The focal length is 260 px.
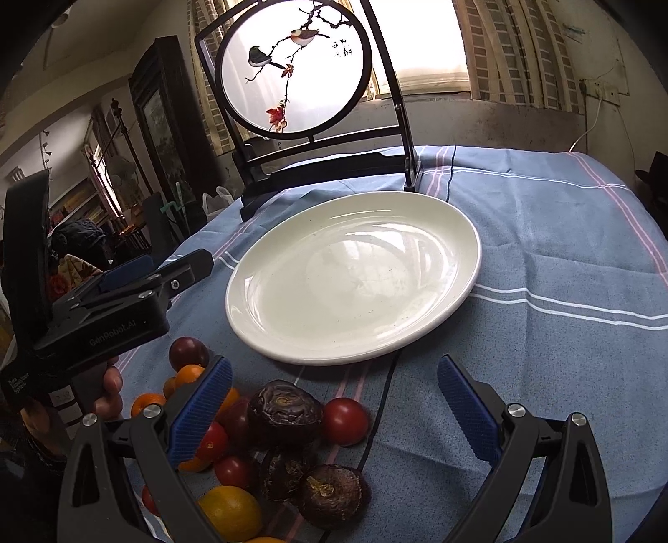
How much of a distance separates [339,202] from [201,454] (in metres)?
0.323

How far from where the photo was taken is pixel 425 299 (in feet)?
0.658

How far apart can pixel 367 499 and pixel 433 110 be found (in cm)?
112.9

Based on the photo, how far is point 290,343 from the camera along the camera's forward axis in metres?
0.203

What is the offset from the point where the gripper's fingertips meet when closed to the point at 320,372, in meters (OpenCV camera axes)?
(-0.013, 0.031, 0.060)

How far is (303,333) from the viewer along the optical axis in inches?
8.39

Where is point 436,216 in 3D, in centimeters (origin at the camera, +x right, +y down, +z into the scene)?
(11.2, -7.6, 26.5)

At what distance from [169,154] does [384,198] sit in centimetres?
169.9

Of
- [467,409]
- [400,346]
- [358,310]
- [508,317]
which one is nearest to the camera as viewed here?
[467,409]

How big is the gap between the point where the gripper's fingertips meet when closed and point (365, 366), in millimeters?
56

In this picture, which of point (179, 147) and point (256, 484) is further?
point (179, 147)

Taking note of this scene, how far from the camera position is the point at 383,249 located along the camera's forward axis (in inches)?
10.71

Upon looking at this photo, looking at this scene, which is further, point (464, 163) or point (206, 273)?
point (464, 163)

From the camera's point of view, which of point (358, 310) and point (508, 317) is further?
point (358, 310)

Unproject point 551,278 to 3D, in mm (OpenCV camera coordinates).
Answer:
(203, -6, 179)

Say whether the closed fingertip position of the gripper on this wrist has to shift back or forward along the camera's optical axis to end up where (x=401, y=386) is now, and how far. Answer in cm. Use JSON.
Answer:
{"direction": "forward", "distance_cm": 2.5}

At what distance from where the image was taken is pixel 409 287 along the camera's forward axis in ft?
0.715

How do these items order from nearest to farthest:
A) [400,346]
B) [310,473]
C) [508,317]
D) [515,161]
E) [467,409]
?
[467,409] < [310,473] < [400,346] < [508,317] < [515,161]

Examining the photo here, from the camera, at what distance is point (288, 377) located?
7.61 inches

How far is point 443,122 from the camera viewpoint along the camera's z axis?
2.673 feet

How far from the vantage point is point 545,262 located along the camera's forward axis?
196 mm

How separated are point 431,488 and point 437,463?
1.6 centimetres

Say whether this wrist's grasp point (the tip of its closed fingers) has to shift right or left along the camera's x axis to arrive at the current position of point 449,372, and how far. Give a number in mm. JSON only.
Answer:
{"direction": "right", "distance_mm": 48}

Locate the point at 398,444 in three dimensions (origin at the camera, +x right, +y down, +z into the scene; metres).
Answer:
(0.037, 0.095, 0.128)

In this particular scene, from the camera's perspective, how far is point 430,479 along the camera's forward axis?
105 millimetres

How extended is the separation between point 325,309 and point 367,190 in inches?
11.32
